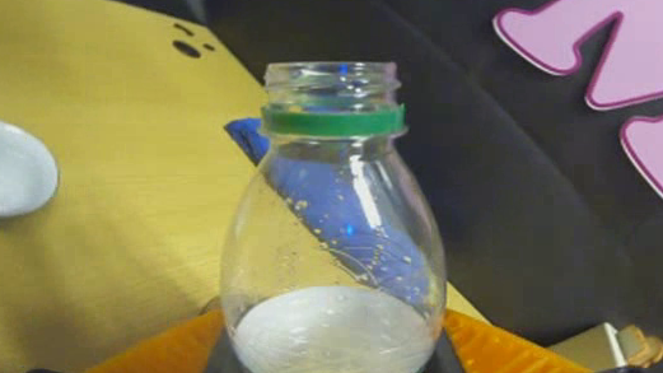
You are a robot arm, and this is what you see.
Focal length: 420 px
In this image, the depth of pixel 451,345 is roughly 111 millimetres.
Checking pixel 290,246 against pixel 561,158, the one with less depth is pixel 290,246.
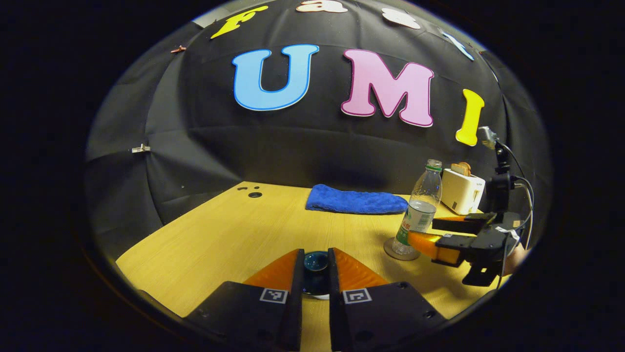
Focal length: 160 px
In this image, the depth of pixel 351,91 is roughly 442 millimetres.
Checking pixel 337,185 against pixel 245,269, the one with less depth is pixel 245,269.
